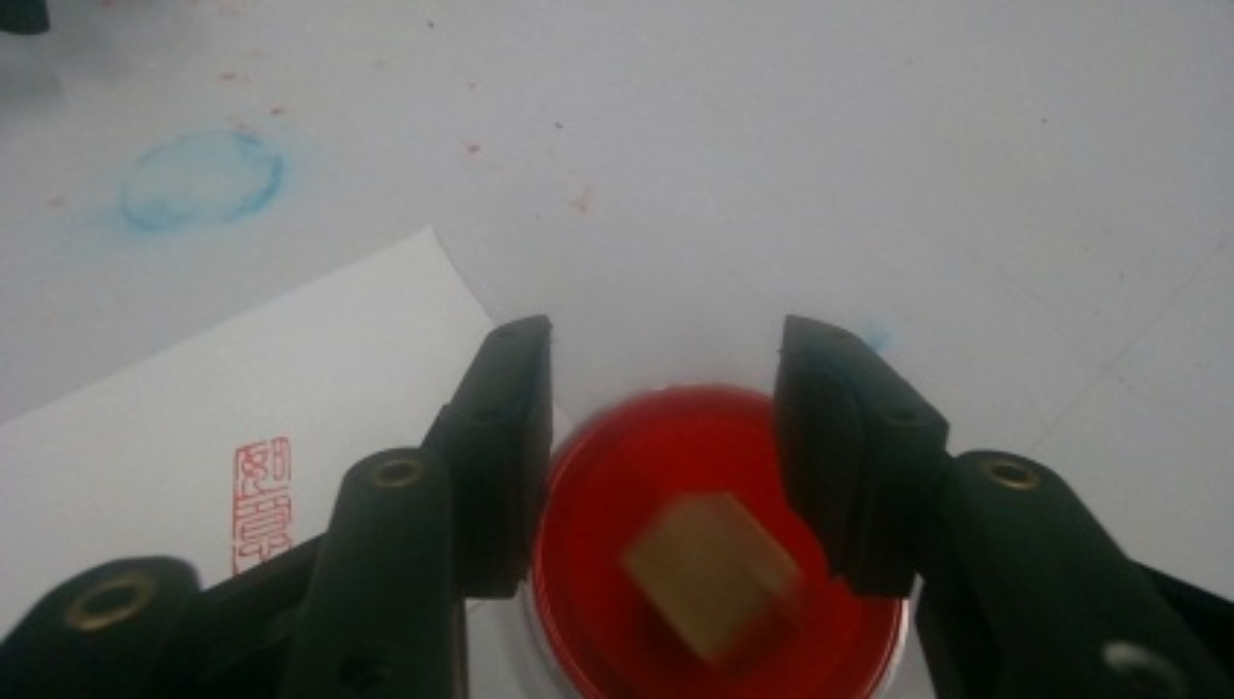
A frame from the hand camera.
Out of the tan stamp block located at 714,575 and the white paper located at 219,423, closest to the camera is the tan stamp block.
The true width of the tan stamp block located at 714,575 is 2.6 cm.
The estimated depth of the red stamp imprint located at 263,505 from the camera is 14.5 cm.
